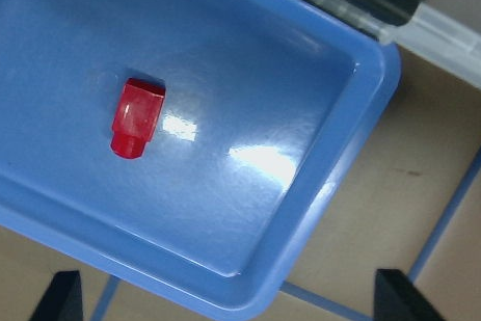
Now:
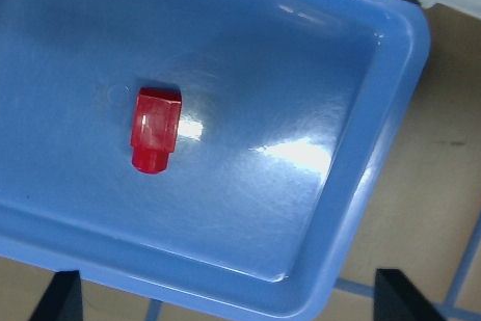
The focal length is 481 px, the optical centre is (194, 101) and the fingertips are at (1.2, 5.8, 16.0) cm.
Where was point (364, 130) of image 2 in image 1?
[329, 148]
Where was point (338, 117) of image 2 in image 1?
[307, 133]
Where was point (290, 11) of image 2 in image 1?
[277, 29]
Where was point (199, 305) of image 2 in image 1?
[155, 288]
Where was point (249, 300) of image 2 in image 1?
[202, 290]
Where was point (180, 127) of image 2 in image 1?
[160, 119]
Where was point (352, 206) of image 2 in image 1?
[308, 216]
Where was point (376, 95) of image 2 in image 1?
[345, 117]
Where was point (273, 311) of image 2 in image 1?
[222, 303]
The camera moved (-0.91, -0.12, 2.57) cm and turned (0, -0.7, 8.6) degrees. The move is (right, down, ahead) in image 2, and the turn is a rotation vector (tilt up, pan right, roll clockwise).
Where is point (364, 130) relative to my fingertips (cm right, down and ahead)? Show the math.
In image 1: (329, 148)
Lens distortion: small
With the camera's turn undone = (329, 148) rotated by (0, 0.7, -8.6) degrees = (341, 127)
Shift in x = 341 - 364 = -23 px
Pixels from centre = 341 - 194 = 147 px
Depth = (focal length * move right - pixels from centre * move ahead) / shift = (481 * (-0.91) - 147 * 2.57) / (-23) = (-437.71 - 377.79) / (-23) = -815.5 / (-23) = 35.5 cm
Right of the camera = (x - centre x) * depth / focal length = (364 - 194) * 35.5 / 481 = 12.5 cm
Down from the camera = (y - centre y) * depth / focal length = (130 - 101) * 35.5 / 481 = 2.1 cm
Offset = (right, down, depth) - fingertips = (12.5, 2.1, 35.5) - (1.2, 5.8, 16.0) = (11.3, -3.7, 19.5) cm
Would closing now pinch that exact spot? no
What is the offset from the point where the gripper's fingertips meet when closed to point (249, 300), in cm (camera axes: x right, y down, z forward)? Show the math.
In image 1: (202, 290)
Lens distortion: small
With the camera's turn undone = (202, 290) rotated by (0, 0.7, -8.6) degrees = (236, 286)
Shift in y = 286 - 300 = -14 px
Pixels from centre = 286 - 101 = 185 px
Depth = (focal length * move down - pixels from centre * move ahead) / shift = (481 * (-0.12) - 185 * 2.57) / (-14) = (-57.72 - 475.45) / (-14) = -533.17 / (-14) = 38.1 cm
Right of the camera = (x - centre x) * depth / focal length = (249 - 194) * 38.1 / 481 = 4.4 cm
Down from the camera = (y - centre y) * depth / focal length = (300 - 101) * 38.1 / 481 = 15.8 cm
Offset = (right, down, depth) - fingertips = (4.4, 15.8, 38.1) - (1.2, 5.8, 16.0) = (3.2, 10.0, 22.1) cm
Would closing now pinch that exact spot? no
